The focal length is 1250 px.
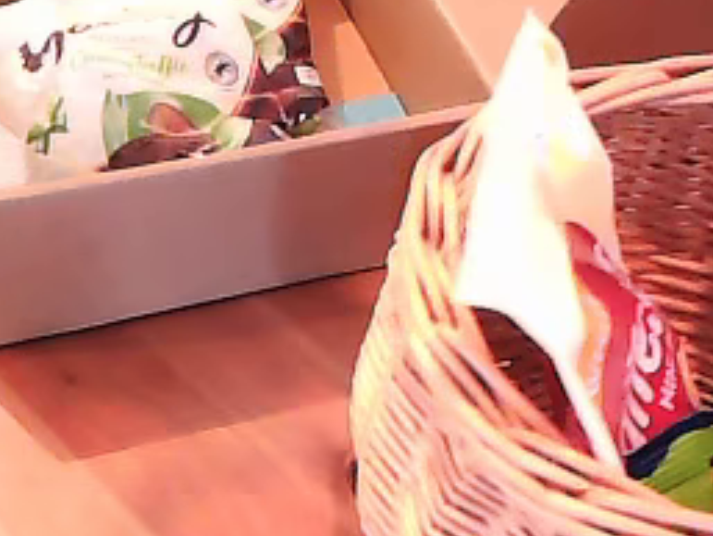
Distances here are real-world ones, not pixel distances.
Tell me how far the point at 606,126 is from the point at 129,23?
206 mm

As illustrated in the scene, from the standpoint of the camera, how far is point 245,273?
45.0 centimetres

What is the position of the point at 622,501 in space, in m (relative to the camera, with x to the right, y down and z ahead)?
(0.054, 0.048, 0.256)

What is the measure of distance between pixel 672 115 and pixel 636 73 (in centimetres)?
1.7

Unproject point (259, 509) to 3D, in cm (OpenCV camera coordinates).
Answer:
(-3.1, 7.7, 39.5)

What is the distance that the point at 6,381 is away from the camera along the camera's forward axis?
1.408 feet

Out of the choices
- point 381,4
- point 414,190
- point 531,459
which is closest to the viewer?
point 531,459

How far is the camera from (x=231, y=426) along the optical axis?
1.371 ft

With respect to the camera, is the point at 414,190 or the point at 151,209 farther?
the point at 151,209

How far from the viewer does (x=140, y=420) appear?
41.9cm

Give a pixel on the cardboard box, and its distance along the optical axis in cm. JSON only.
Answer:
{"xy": [165, 226], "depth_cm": 41.7}

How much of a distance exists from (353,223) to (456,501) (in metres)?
0.188

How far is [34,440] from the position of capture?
1.351 feet

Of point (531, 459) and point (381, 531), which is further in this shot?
point (381, 531)

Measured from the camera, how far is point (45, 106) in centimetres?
45.6

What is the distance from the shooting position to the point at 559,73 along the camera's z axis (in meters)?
0.320

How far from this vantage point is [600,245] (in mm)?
318

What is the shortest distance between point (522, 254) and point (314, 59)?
0.983ft
